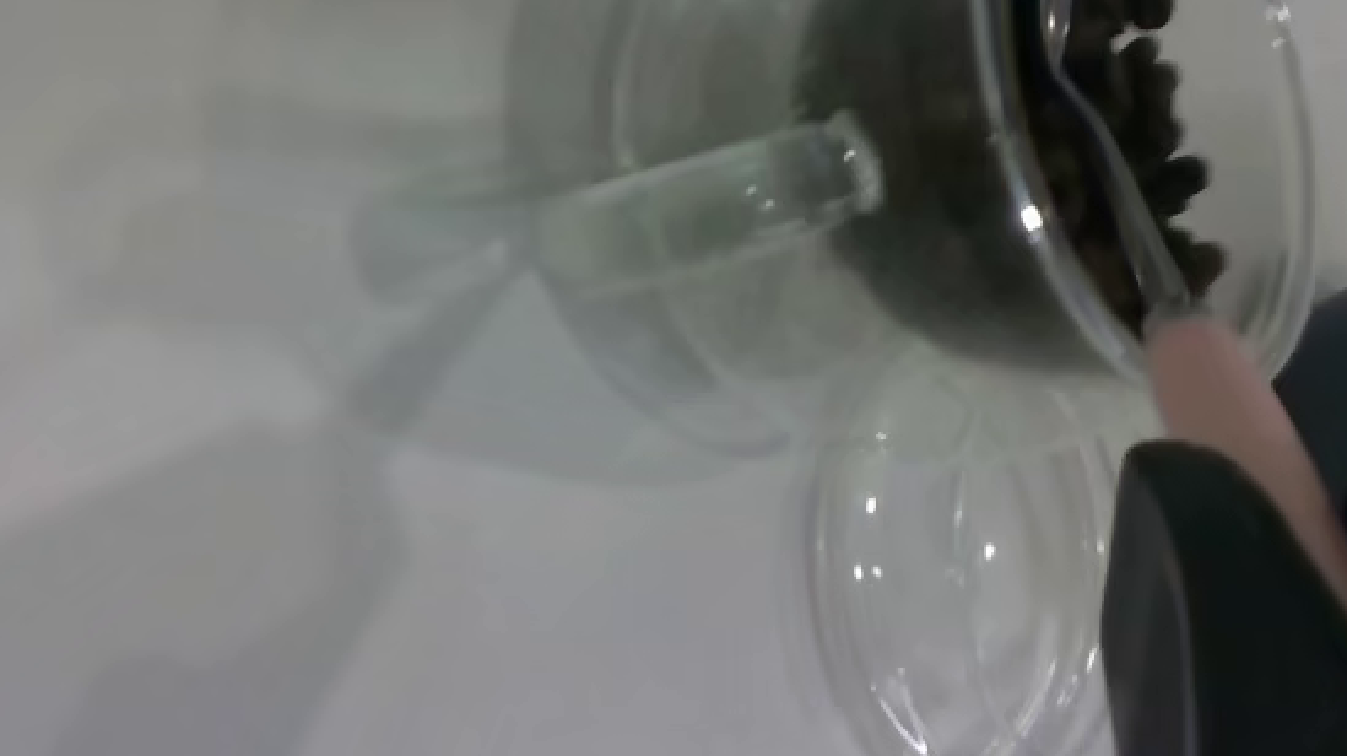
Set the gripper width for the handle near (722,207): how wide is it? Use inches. 0.5 inches.
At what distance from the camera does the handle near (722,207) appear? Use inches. 6.9 inches.
